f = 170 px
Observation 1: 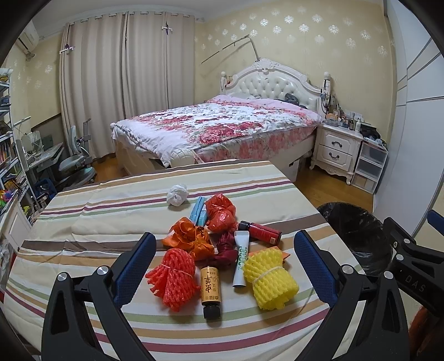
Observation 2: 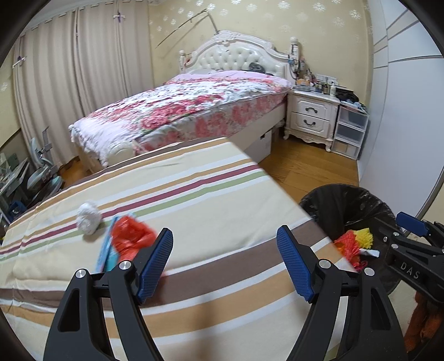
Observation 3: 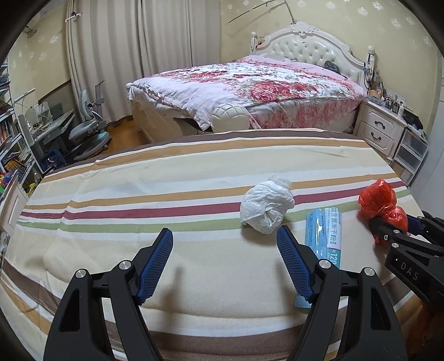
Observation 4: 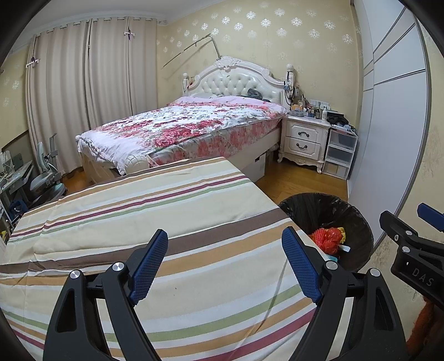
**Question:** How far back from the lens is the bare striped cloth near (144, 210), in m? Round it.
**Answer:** 0.30 meters.

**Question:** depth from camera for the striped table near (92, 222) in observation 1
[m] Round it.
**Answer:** 0.29 meters.

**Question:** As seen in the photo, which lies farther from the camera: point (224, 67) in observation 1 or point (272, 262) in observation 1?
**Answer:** I'd go with point (224, 67) in observation 1.

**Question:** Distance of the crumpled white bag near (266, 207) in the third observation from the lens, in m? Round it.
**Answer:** Close to 0.13 meters.

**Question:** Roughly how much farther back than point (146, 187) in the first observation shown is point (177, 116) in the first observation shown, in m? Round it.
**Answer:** Something like 0.89 meters.

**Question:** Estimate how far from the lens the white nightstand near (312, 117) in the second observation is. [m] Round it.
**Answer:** It's roughly 1.40 meters from the lens.

